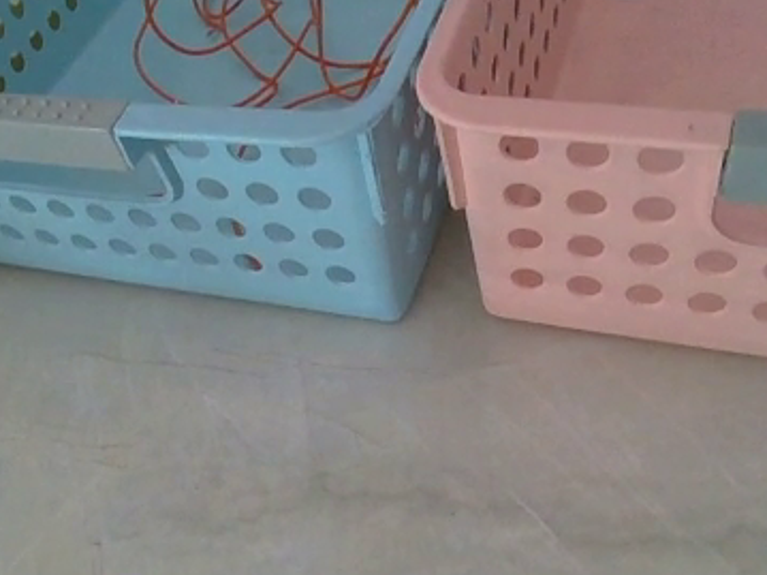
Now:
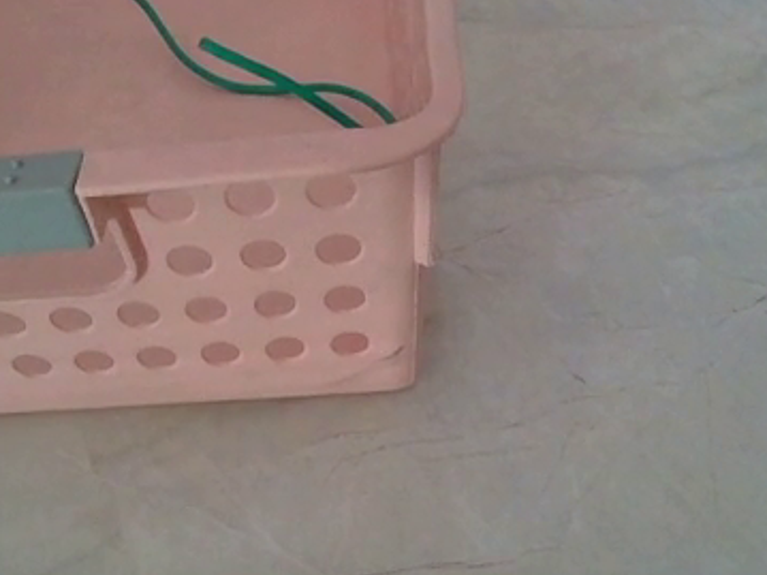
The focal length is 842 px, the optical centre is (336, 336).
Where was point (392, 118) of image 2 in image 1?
out of view
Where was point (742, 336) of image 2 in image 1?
out of view
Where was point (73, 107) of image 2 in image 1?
out of view
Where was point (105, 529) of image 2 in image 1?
out of view
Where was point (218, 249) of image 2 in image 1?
out of view
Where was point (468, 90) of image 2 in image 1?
out of view
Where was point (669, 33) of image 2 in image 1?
out of view
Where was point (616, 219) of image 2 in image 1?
out of view
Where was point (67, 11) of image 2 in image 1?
out of view
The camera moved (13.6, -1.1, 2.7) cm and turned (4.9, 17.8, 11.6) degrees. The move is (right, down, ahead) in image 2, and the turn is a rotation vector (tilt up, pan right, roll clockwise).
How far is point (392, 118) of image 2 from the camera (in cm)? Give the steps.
In image 1: out of view, so can't triangulate
Depth ≈ 26.4 cm
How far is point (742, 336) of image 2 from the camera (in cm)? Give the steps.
In image 1: out of view, so can't triangulate
Depth ≈ 20.7 cm
